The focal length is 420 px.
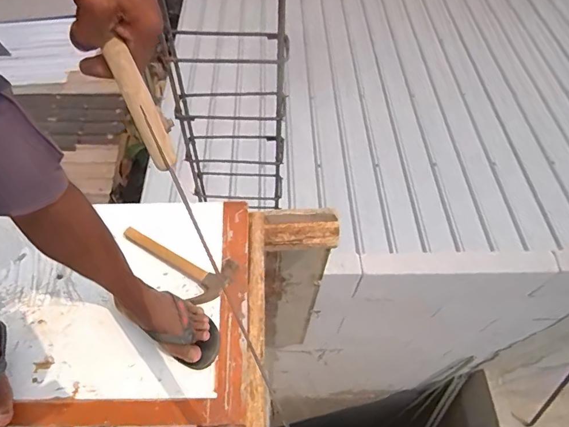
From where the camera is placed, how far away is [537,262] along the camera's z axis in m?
1.307

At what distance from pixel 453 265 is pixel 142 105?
114.0 cm

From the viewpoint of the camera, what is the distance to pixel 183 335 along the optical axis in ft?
2.467

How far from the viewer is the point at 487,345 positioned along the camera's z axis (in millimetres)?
1915

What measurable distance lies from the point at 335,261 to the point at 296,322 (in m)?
0.341

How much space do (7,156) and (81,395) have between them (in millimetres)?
481

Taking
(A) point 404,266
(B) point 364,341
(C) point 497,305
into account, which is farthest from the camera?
(B) point 364,341

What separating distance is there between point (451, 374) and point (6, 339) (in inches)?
93.26

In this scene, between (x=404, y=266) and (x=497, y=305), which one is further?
(x=497, y=305)

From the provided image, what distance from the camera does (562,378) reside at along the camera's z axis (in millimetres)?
2263

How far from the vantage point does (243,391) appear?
2.462ft

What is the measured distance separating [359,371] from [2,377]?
197.6 cm

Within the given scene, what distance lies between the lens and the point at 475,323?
5.796ft

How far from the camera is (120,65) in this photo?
0.354m

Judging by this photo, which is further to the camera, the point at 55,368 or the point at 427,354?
the point at 427,354

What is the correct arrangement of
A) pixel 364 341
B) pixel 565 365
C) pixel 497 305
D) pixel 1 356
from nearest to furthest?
pixel 1 356 < pixel 497 305 < pixel 364 341 < pixel 565 365

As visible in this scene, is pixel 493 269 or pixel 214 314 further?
pixel 493 269

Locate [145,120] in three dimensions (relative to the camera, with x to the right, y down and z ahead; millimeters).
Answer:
(-119, -79, 357)

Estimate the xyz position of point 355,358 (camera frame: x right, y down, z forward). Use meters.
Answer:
(0.358, 0.740, 2.154)

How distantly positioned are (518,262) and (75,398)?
121.1 centimetres

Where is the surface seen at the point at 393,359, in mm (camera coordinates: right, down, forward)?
(558, 755, 2197)

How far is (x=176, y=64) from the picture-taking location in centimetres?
71.5

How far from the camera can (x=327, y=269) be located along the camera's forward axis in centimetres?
128.1
